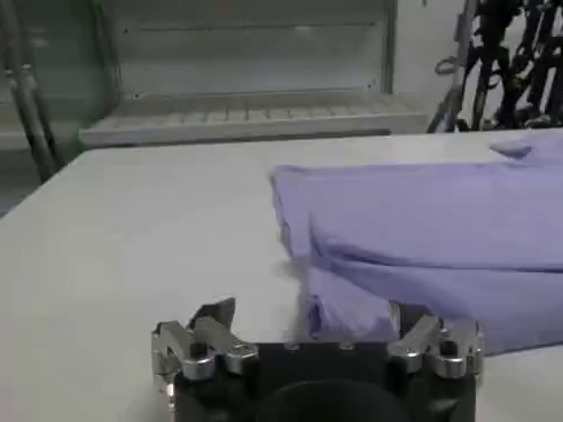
Prompt: Which is farther from the spot the photo was taken from, point 311,148 or the shirt at 471,242?
Response: Point 311,148

Prompt: does point 370,78 exceed 60cm in distance from the camera
Yes or no?
Response: Yes

Prompt: Let me know whether point 508,256 is farther from the camera than 10cm. Yes or no?
Response: Yes

Prompt: Which object has the greater depth, point 409,36 or point 300,170?
Response: Point 409,36

Prompt: Tell me the distance from the viewpoint to point 128,331.
Response: 24.7cm

